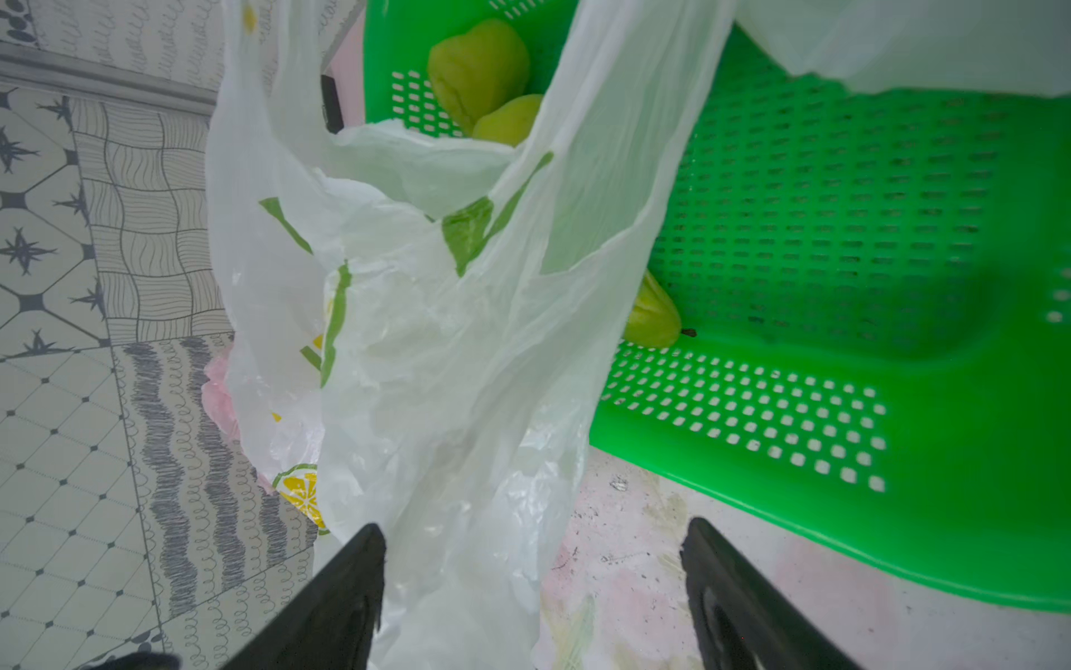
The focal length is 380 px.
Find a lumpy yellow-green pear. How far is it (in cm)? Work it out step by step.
Position in the image: (477, 63)
Edge pixels: (439, 101), (519, 36)
Apparent span = √((519 − 439)² + (101 − 36)²) = 103 px
Actual span ≈ 6.7 cm
Depth = focal length × actual span ÷ apparent span = 380 × 6.7 ÷ 103 = 24.7 cm
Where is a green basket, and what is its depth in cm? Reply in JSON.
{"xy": [860, 257], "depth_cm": 17.6}
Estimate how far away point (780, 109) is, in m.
0.188
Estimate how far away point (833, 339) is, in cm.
18.7
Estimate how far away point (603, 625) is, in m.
0.318
